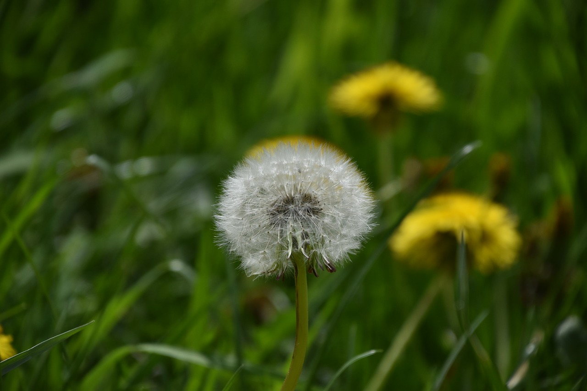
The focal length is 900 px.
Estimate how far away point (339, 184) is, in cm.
23.1
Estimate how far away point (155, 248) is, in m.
0.418
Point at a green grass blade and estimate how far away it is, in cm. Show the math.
Position in the image: (150, 349)
Endpoints: (84, 377), (241, 366)
Size in the image = sqrt((241 - 84)^2 + (377 - 366)^2) = 157 px
True size ≈ 4.8 cm
Depth = focal length * true size / size in the image = 900 * 4.8 / 157 = 27.5 cm
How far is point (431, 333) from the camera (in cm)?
36.7
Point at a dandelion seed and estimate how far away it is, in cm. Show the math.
Position in the image: (295, 208)
Endpoints: (216, 222), (371, 194)
Size in the image = sqrt((371 - 216)^2 + (222 - 194)^2) = 158 px
True size ≈ 4.0 cm
Depth = focal length * true size / size in the image = 900 * 4.0 / 158 = 22.8 cm
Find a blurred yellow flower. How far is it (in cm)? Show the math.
Position in the image: (446, 228)
Endpoints: (391, 236), (518, 234)
Size in the image = sqrt((518 - 391)^2 + (236 - 234)^2) = 127 px
True size ≈ 4.7 cm
Depth = focal length * true size / size in the image = 900 * 4.7 / 127 = 33.3 cm
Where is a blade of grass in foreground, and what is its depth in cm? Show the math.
Position in the image: (375, 255)
Endpoints: (306, 389), (477, 141)
Size in the image = sqrt((477 - 306)^2 + (389 - 141)^2) = 301 px
True size ≈ 9.0 cm
Depth = focal length * true size / size in the image = 900 * 9.0 / 301 = 26.9 cm
